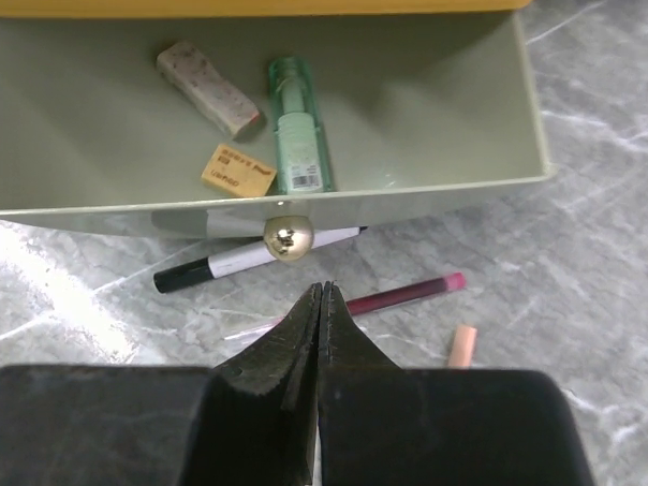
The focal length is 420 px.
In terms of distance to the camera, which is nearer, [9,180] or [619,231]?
[9,180]

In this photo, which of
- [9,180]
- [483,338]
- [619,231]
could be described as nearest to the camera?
[9,180]

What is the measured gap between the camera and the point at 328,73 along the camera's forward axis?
0.24m

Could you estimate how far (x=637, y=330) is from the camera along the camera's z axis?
26.2cm

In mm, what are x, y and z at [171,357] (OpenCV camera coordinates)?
(-83, 62, 231)

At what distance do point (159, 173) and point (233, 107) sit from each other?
0.165 ft

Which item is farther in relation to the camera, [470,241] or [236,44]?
[470,241]

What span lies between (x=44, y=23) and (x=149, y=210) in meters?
0.10

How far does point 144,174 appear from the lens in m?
0.21

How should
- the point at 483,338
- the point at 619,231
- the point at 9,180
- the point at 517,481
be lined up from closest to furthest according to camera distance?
1. the point at 517,481
2. the point at 9,180
3. the point at 483,338
4. the point at 619,231

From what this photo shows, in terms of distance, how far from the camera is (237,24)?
240mm

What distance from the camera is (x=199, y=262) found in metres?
0.23

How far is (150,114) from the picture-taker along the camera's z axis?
215 millimetres

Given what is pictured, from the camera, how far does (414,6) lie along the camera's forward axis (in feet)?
0.56

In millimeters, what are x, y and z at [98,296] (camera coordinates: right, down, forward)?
(-123, 29, 233)

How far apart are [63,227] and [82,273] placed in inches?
3.04

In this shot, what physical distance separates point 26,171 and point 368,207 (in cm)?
13.3

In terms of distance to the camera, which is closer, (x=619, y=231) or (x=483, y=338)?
(x=483, y=338)

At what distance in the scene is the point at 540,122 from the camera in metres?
0.17

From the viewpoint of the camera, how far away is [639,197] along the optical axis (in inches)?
10.98

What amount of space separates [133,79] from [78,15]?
56 mm

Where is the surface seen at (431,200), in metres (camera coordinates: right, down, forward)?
(0.046, -0.018, 0.178)

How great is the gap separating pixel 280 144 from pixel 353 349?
156 millimetres
